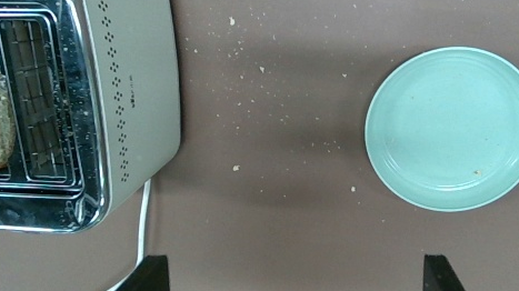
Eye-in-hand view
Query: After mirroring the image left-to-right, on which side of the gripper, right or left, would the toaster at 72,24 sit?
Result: Right
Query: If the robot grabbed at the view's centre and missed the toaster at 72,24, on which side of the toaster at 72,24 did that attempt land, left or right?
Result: Right
